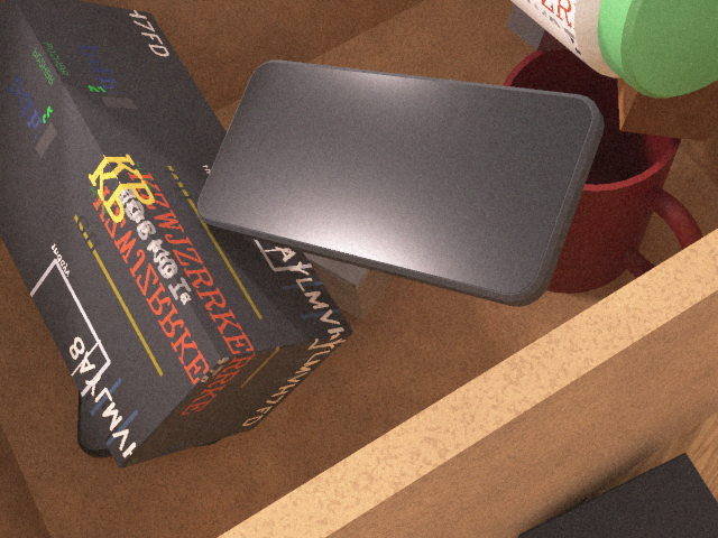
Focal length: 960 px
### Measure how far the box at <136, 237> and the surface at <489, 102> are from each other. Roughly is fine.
That's roughly 132 millimetres.

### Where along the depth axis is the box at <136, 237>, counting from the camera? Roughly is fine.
It's about 341 millimetres away.

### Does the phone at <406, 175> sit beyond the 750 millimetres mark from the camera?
no

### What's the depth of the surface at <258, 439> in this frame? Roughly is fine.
Approximately 460 millimetres.

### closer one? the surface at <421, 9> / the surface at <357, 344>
the surface at <357, 344>

